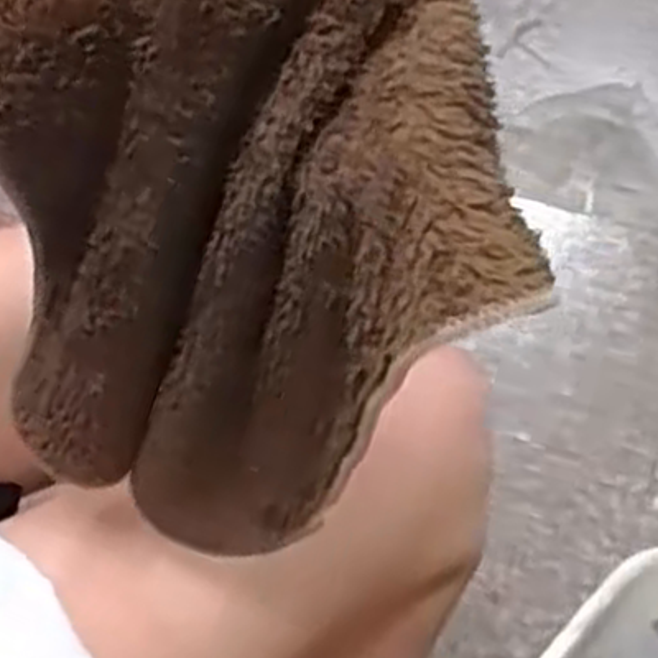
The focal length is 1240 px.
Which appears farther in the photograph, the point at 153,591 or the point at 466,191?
the point at 153,591

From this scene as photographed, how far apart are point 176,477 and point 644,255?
75.8cm

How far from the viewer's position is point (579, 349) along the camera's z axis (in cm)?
109.5

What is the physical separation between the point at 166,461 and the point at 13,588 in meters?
0.088

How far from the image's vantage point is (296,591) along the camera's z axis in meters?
0.551

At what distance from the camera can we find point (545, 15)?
3.968ft

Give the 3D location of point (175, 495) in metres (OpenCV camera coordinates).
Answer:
(-0.058, 0.062, 0.477)

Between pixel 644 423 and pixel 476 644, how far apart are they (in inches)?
9.45

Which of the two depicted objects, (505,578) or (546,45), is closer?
(505,578)

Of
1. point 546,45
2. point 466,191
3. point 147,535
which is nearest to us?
point 466,191

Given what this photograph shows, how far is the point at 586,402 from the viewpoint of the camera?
1075 millimetres

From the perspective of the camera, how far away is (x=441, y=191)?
31.0 centimetres

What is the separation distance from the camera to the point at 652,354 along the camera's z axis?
1104mm

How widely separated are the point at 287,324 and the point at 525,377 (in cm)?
71.9

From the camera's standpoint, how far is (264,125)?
343mm

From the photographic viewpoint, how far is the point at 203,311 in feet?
1.294

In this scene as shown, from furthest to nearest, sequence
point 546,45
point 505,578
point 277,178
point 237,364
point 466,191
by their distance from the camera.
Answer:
1. point 546,45
2. point 505,578
3. point 237,364
4. point 277,178
5. point 466,191

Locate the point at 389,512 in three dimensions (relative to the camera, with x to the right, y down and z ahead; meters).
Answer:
(0.026, 0.080, 0.571)

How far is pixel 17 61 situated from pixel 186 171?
5.7 cm

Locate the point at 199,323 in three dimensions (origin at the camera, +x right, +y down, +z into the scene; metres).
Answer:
(-0.041, -0.002, 0.399)

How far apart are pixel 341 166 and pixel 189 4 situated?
0.059m

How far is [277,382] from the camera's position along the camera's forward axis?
1.352 feet
